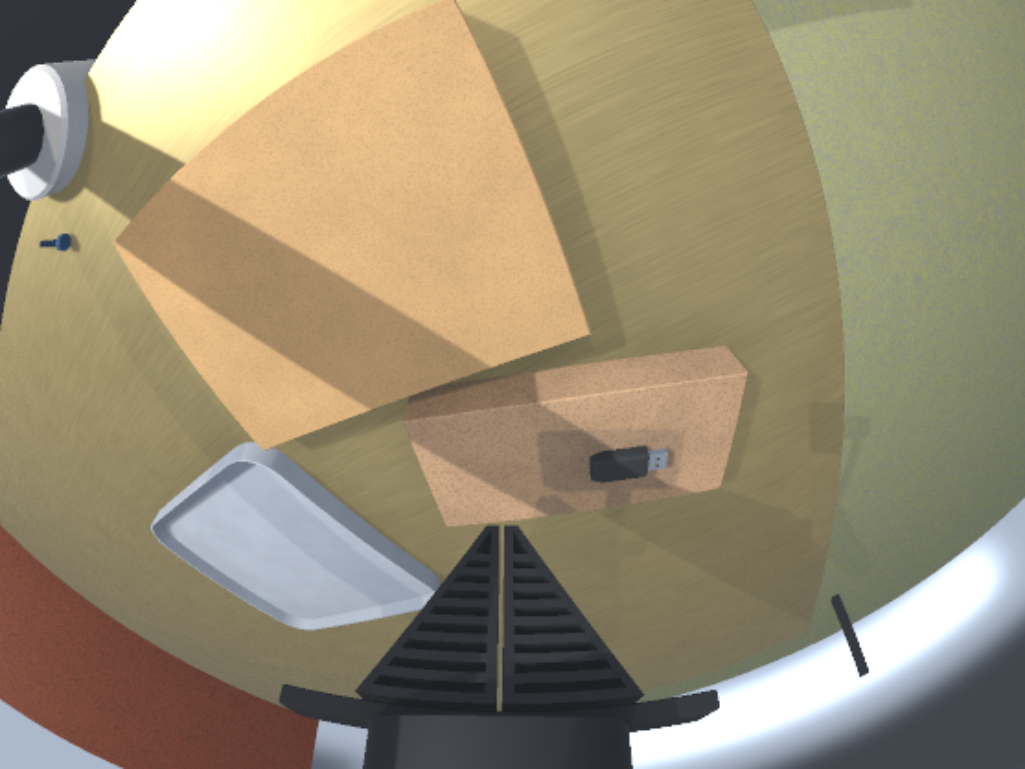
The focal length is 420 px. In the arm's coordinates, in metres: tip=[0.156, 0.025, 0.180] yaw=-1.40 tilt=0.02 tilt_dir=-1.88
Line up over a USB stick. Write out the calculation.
USB stick: pixel (626, 464)
Spot straight below the gripper: (499, 360)
Error right in the image ≈ 0.069 m
Error up in the image ≈ -0.040 m
Image right, in the arm's axes = (cos(yaw), sin(yaw)) = (cos(-1.40), sin(-1.40)) = (0.170, -0.985)
Image up, in the arm's axes = (-sin(yaw), cos(yaw)) = (0.985, 0.170)
Move = error right * image right + error up * image up = 0.069 * (0.170, -0.985) + (-0.040) * (0.985, 0.170) = (-0.028, -0.075) m
Goal = tip + move = (0.156, 0.025) + (-0.028, -0.075) = (0.128, -0.050) m
Distance to move = sqrt((-0.028)^2 + (-0.075)^2) = 0.080 m
Lined up before the move (within 0.02 m)? 0.080 >= 0.02, so no
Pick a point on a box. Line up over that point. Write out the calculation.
Box: pixel (567, 422)
Spot straight below the gripper: (499, 360)
Error right in the image ≈ 0.035 m
Error up in the image ≈ -0.019 m
Image right, in the arm's axes = (cos(yaw), sin(yaw)) = (cos(-1.40), sin(-1.40)) = (0.170, -0.985)
Image up, in the arm's axes = (-sin(yaw), cos(yaw)) = (0.985, 0.170)
Move = error right * image right + error up * image up = 0.035 * (0.170, -0.985) + (-0.019) * (0.985, 0.170) = (-0.013, -0.038) m
Goal = tip + move = (0.156, 0.025) + (-0.013, -0.038) = (0.143, -0.013) m
Distance to move = sqrt((-0.013)^2 + (-0.038)^2) = 0.040 m
Lined up before the move (within 0.02 m)? 0.040 >= 0.02, so no
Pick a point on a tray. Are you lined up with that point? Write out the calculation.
Tray: pixel (289, 545)
Spot straight below the gripper: (499, 360)
Error right in the image ≈ -0.190 m
Error up in the image ≈ -0.186 m
Image right, in the arm's axes = (cos(yaw), sin(yaw)) = (cos(-1.40), sin(-1.40)) = (0.170, -0.985)
Image up, in the arm's axes = (-sin(yaw), cos(yaw)) = (0.985, 0.170)
Move = error right * image right + error up * image up = -0.190 * (0.170, -0.985) + (-0.186) * (0.985, 0.170) = (-0.216, 0.156) m
Goal = tip + move = (0.156, 0.025) + (-0.216, 0.156) = (-0.060, 0.181) m
Distance to move = sqrt((-0.216)^2 + 0.156^2) = 0.266 m
Lined up (within 0.02 m)? 0.266 >= 0.02, so no
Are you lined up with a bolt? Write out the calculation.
Bolt: pixel (59, 243)
Spot straight below the gripper: (499, 360)
Error right in the image ≈ -0.281 m
Error up in the image ≈ 0.112 m
Image right, in the arm's axes = (cos(yaw), sin(yaw)) = (cos(-1.40), sin(-1.40)) = (0.170, -0.985)
Image up, in the arm's axes = (-sin(yaw), cos(yaw)) = (0.985, 0.170)
Move = error right * image right + error up * image up = -0.281 * (0.170, -0.985) + 0.112 * (0.985, 0.170) = (0.063, 0.296) m
Goal = tip + move = (0.156, 0.025) + (0.063, 0.296) = (0.219, 0.321) m
Distance to move = sqrt(0.063^2 + 0.296^2) = 0.303 m
Lined up (within 0.02 m)? 0.303 >= 0.02, so no
